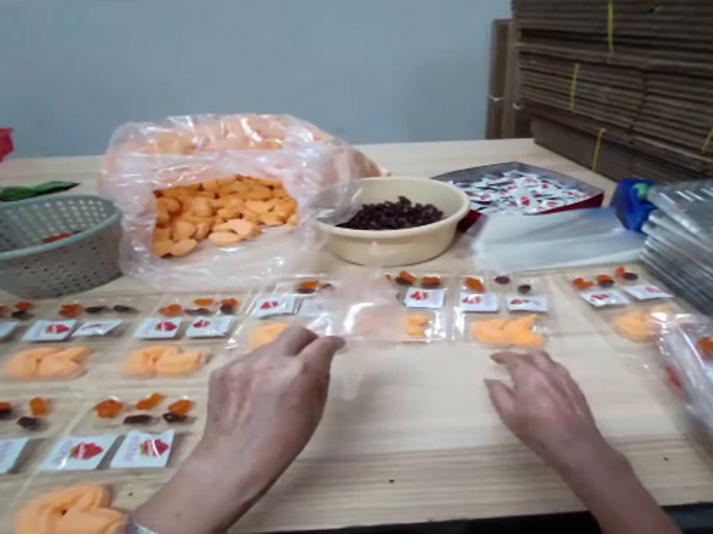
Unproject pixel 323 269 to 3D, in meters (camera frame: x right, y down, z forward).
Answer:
(-0.047, 0.008, 0.702)

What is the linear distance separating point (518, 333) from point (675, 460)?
0.699 feet

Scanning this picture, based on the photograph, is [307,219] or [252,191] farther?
[252,191]

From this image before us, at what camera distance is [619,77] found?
801 mm

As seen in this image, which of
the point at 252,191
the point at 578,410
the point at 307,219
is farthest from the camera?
the point at 252,191

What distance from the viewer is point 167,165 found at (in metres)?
0.71

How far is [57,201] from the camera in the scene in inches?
30.87

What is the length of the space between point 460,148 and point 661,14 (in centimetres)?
65.7

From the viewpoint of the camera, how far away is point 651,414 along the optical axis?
37.0cm

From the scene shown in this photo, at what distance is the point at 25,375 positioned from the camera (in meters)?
0.53

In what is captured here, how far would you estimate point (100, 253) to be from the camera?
0.69 meters

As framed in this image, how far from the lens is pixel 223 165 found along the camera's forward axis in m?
0.72

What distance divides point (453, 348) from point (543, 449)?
0.687ft

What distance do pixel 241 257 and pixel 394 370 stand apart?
375 millimetres

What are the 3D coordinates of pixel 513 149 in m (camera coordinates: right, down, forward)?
(0.429, -0.419, 1.215)

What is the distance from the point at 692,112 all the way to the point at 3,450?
1036mm

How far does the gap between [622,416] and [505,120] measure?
6.060ft

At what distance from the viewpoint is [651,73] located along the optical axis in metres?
0.74

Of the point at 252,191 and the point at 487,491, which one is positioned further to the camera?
the point at 252,191

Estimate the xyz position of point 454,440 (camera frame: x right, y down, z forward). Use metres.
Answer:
(0.089, 0.209, 0.378)

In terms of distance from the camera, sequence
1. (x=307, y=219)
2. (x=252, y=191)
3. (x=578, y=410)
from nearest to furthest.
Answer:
(x=578, y=410) → (x=307, y=219) → (x=252, y=191)

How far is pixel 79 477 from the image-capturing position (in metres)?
0.39
